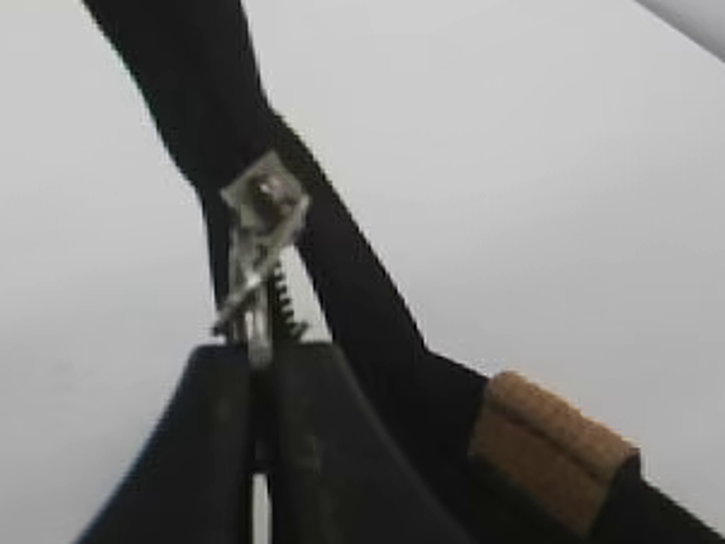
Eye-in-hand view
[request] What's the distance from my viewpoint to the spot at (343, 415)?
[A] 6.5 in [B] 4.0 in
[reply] [B]
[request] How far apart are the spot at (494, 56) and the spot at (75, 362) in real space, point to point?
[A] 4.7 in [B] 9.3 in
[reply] [B]
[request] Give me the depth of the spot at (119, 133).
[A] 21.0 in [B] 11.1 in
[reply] [A]
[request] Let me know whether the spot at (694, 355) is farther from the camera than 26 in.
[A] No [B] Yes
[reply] [A]
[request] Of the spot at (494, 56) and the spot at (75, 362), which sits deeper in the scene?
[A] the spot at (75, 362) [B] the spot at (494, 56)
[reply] [B]
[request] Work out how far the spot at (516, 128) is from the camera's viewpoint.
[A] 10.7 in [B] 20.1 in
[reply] [B]
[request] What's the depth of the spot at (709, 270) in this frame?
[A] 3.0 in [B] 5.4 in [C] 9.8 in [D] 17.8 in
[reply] [D]
